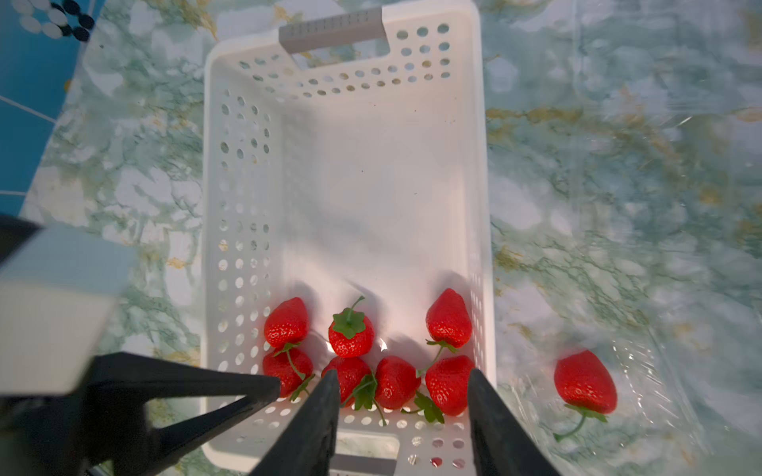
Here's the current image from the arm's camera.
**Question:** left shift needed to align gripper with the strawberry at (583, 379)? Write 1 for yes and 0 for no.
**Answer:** 0

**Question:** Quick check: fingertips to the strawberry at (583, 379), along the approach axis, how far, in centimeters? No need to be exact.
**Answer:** 7 centimeters more.

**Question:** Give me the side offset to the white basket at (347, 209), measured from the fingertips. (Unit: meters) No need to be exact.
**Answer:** For the white basket at (347, 209): 0.05 meters to the left.

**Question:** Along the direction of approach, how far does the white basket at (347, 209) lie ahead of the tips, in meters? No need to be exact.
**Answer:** The white basket at (347, 209): 0.19 meters.

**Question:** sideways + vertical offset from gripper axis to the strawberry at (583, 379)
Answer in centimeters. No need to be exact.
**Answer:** Aligning the claw with the strawberry at (583, 379) in the tool frame takes 14 centimeters to the right and 9 centimeters down.

